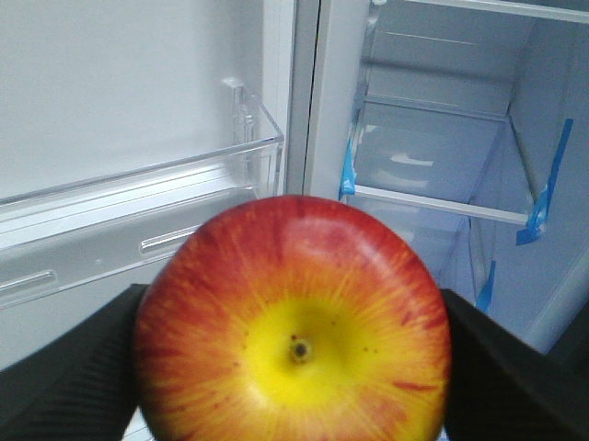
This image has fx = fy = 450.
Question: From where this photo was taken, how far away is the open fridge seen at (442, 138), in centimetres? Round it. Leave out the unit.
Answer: 109

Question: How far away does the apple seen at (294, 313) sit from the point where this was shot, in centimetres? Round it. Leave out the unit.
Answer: 9

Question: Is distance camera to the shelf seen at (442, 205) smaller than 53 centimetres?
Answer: No.

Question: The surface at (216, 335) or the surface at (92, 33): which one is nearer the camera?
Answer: surface at (216, 335)

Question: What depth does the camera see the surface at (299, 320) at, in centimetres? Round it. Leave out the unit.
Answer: 9

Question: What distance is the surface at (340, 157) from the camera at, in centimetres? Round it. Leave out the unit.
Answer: 63

